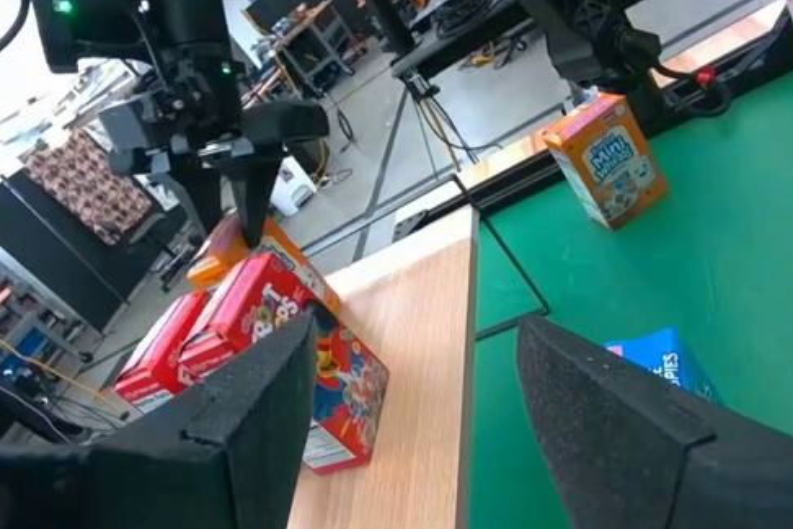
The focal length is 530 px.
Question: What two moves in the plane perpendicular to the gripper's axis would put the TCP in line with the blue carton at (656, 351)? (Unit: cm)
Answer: Right: 13.8 cm / down: 9.0 cm

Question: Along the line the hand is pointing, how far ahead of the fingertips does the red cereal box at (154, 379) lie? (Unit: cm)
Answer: Approx. 16.2 cm

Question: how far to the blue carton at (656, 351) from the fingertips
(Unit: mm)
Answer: Approx. 217 mm

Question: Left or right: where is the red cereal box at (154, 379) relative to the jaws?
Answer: Left

